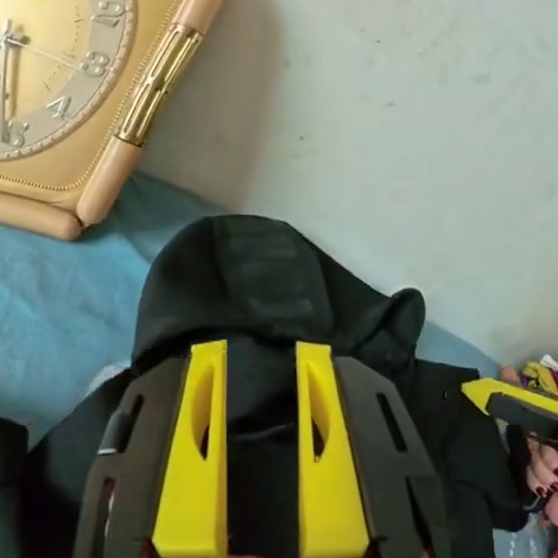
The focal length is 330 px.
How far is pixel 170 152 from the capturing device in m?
0.543

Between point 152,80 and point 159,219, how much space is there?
0.724ft

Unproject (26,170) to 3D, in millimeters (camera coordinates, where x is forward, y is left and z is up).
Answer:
(369, 330, 167)

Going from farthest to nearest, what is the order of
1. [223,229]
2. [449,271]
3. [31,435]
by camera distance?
1. [449,271]
2. [223,229]
3. [31,435]

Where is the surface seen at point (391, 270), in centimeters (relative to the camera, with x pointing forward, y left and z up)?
(74.5, -25.4, 2.7)

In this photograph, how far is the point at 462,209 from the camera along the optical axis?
2.120 feet

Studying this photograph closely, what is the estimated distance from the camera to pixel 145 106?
0.345 metres

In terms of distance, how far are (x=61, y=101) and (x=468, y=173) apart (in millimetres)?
672

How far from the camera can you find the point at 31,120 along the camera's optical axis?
1.129ft

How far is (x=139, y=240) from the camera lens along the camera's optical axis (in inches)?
18.09

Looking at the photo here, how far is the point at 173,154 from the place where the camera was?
54.7 cm

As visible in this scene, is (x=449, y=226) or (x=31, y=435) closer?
(x=31, y=435)

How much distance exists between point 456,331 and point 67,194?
3.182ft

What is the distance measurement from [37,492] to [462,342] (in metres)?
1.032

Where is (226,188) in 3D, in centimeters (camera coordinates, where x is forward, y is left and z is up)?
(60.0, 9.3, 16.6)

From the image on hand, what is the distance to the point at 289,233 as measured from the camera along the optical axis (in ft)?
1.905

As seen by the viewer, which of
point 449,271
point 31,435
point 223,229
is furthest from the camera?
point 449,271

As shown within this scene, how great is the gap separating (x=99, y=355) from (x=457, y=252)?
73.3cm

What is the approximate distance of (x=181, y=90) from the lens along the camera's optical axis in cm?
47.7

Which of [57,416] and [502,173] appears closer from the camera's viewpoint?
[57,416]

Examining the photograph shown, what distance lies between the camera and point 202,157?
558 millimetres

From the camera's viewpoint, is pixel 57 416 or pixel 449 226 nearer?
pixel 57 416

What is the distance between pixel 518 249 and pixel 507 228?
8.3 cm
